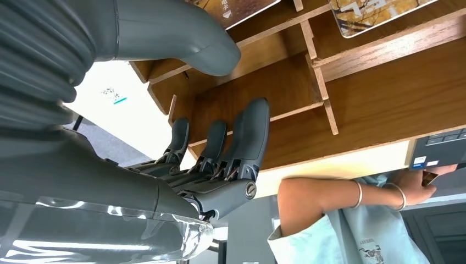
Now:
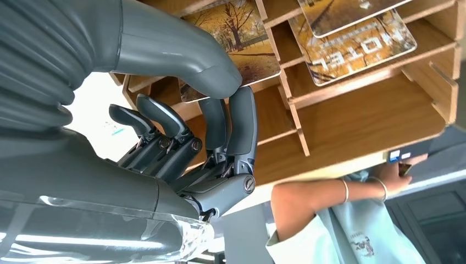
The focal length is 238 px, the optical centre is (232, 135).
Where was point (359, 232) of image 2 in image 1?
[370, 239]
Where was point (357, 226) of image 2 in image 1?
[369, 232]
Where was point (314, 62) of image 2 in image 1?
[342, 8]
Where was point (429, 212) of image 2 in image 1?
[448, 229]
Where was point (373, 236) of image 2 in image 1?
[385, 246]
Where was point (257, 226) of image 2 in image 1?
[263, 221]
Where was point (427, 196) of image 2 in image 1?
[448, 212]
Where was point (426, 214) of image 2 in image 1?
[444, 231]
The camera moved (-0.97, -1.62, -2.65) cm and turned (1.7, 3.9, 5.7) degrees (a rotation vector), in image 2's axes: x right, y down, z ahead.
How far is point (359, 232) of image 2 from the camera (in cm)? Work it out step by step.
Match in image 1: (370, 239)
Lens distortion: small
Without the rotation = (370, 239) rotated by (-1.7, -3.9, -5.7) degrees = (360, 230)
Parallax in y = 230 - 232 = -2 px, too small to triangulate
Depth ~ 51.7 cm
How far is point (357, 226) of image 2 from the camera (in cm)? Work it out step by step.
Match in image 1: (369, 232)
Lens distortion: small
Without the rotation = (369, 232) rotated by (-1.7, -3.9, -5.7) degrees = (359, 224)
Parallax in x = 359 - 357 = 2 px, too small to triangulate
Depth ~ 52.6 cm
